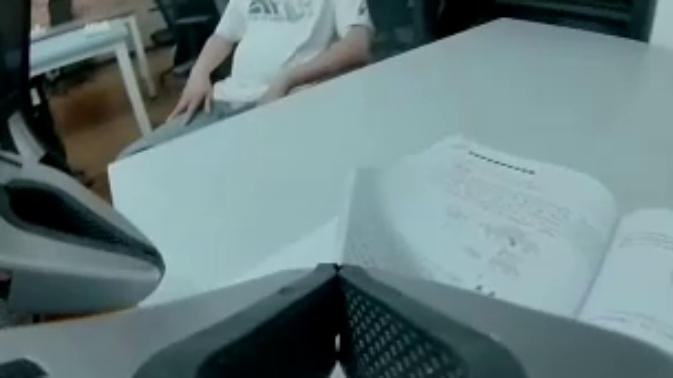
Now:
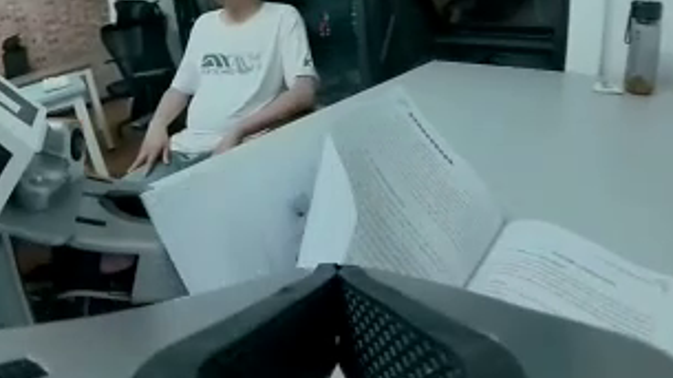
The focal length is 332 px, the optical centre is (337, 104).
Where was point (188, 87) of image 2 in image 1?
[233, 34]
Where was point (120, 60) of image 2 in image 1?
[164, 8]
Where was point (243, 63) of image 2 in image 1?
[293, 9]
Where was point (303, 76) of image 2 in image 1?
[357, 25]
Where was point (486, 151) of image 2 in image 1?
[582, 123]
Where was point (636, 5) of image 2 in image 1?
out of view
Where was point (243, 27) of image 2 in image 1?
out of view
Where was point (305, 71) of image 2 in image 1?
[360, 21]
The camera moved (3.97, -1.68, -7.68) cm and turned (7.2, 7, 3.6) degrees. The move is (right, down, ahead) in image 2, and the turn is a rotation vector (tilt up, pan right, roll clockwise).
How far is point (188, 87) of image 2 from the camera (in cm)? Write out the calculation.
Match in image 1: (233, 34)
Lens distortion: too large to triangulate
Depth ≈ 121.3 cm
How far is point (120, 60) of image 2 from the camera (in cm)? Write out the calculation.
Match in image 1: (164, 8)
Lens distortion: too large to triangulate
Depth ≈ 177.9 cm
